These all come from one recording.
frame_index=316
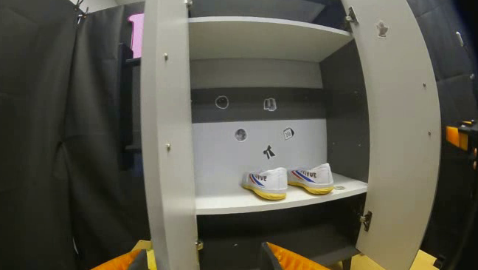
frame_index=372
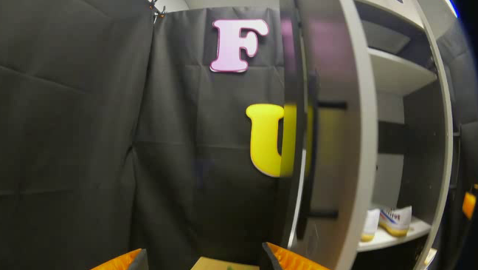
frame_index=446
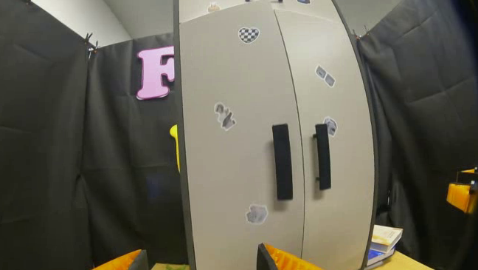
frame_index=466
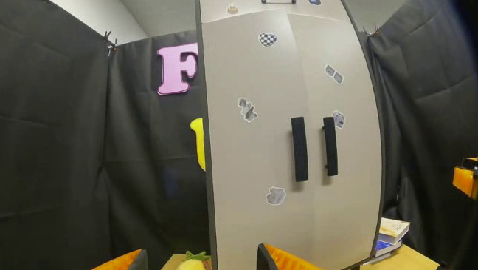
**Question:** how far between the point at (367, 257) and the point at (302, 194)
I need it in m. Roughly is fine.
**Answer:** It comes to 0.37 meters.

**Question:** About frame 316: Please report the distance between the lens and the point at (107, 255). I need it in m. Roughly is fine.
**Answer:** It's about 1.02 meters away.

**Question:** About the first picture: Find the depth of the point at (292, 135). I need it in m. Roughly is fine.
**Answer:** About 0.82 meters.

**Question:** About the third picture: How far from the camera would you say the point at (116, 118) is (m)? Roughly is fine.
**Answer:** 1.16 meters, roughly.

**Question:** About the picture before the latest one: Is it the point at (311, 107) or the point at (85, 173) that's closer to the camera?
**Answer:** The point at (311, 107) is closer to the camera.

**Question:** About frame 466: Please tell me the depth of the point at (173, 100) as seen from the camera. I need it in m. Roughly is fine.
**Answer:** I'd say 1.29 meters.

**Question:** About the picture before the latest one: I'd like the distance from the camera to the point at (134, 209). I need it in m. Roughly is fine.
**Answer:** Estimated at 1.11 meters.

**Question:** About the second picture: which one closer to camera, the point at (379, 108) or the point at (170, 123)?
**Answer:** The point at (379, 108), by the look of it.

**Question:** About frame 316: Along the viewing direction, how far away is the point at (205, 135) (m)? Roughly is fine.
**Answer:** The camera is 0.75 meters from the point at (205, 135).

